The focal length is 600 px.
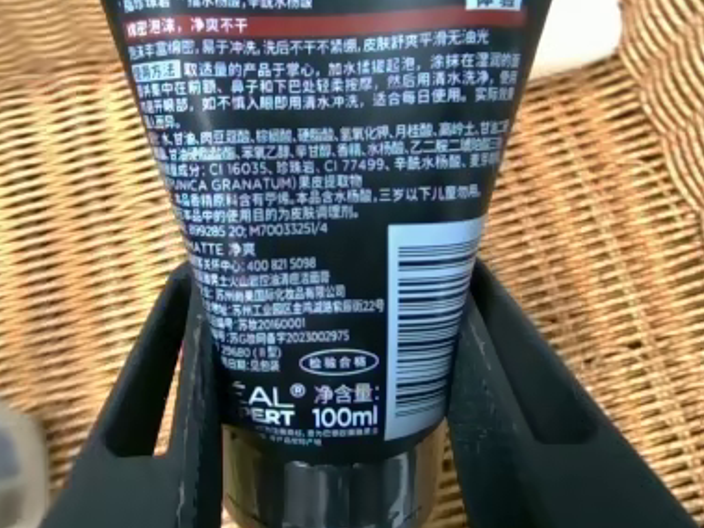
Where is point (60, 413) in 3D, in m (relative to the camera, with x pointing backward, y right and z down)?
(-0.227, -0.118, 0.060)

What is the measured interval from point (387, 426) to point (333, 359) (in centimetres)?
1.7

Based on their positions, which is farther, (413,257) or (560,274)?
(560,274)

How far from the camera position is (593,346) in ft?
0.823

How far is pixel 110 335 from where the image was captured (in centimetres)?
23.7

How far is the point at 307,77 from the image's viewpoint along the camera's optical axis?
7.6 cm

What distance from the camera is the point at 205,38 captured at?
73 millimetres

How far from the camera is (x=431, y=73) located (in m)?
0.078

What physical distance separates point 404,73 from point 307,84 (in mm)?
12

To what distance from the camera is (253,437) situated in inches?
4.00

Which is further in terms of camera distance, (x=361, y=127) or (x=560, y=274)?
(x=560, y=274)

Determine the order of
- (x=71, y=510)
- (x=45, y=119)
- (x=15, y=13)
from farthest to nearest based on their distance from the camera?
(x=45, y=119), (x=15, y=13), (x=71, y=510)

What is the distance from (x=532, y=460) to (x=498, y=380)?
0.014 metres

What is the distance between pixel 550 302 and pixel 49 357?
0.677ft

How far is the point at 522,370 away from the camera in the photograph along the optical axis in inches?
3.82

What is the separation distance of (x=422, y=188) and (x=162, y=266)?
0.184 metres

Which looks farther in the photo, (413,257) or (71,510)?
(413,257)

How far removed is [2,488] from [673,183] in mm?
280

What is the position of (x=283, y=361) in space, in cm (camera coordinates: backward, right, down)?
(-9.3, -1.1, 1.5)

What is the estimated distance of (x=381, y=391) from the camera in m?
0.098

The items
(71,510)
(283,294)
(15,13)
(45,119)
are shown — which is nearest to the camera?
(71,510)

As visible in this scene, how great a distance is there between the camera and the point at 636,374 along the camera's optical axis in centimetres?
24.9

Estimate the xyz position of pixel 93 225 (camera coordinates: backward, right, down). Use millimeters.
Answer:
(-248, -111, -17)
